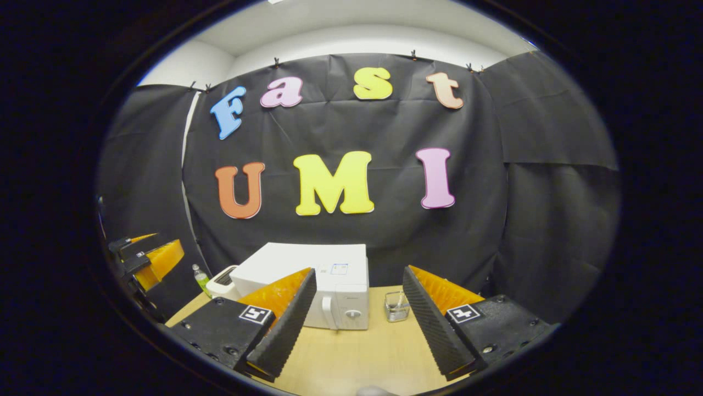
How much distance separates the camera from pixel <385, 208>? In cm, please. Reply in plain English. Pixel <385, 208> has a depth from the camera of 75.7 centimetres.
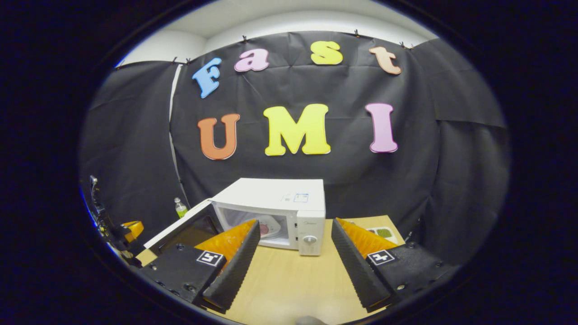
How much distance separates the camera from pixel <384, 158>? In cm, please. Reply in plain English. Pixel <384, 158> has a depth from the camera of 66.9 centimetres.
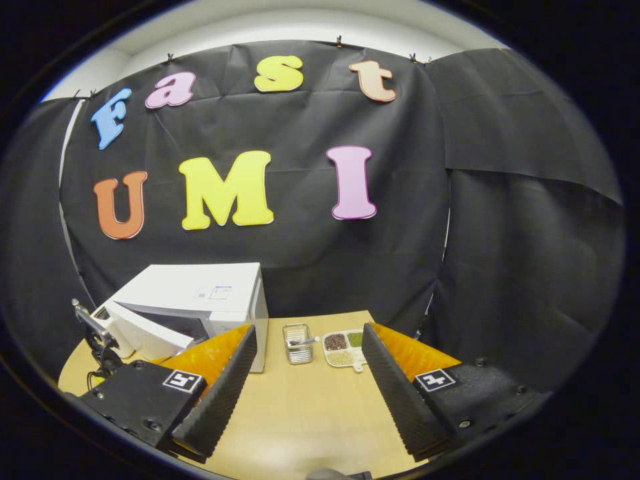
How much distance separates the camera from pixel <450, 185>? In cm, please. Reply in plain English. Pixel <450, 185> has a depth from the camera of 79.8 centimetres.
